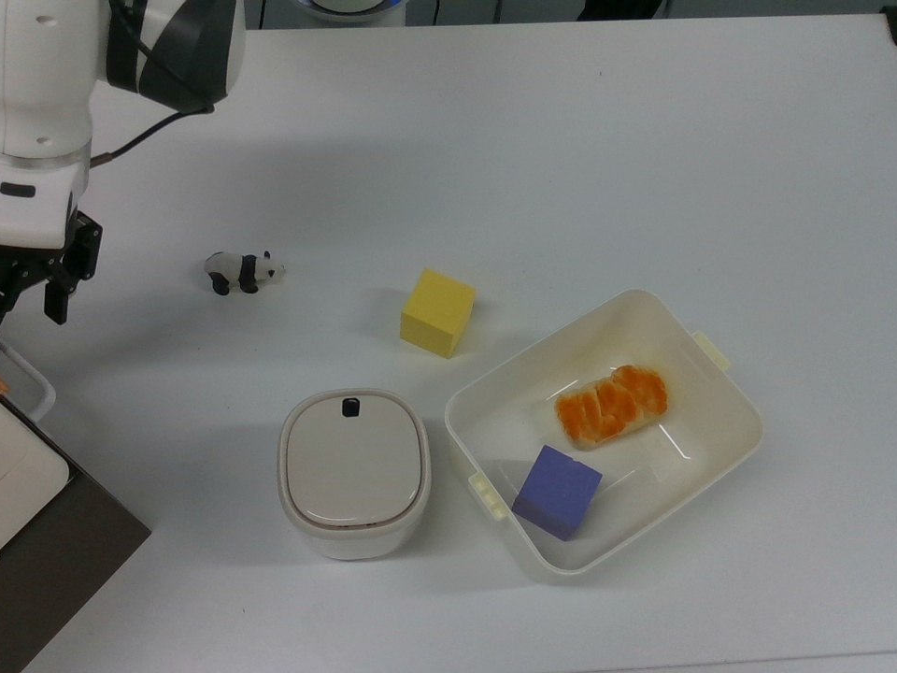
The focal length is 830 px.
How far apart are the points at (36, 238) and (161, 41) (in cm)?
16.4
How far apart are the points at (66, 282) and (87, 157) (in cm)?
16.3
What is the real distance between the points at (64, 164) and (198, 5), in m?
0.147
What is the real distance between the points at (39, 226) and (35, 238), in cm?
0.9
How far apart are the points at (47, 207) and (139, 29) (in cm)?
14.2
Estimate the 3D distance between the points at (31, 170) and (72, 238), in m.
0.097
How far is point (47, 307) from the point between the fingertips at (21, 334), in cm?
3.5
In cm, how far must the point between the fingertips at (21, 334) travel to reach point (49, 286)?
4.8
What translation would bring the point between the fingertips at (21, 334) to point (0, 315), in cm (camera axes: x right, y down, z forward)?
1.1, -1.5, -6.1
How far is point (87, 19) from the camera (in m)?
0.520
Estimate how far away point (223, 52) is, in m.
0.605
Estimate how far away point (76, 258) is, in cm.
74.5
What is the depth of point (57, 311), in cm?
75.3
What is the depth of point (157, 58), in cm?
59.4
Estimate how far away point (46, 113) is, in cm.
54.5
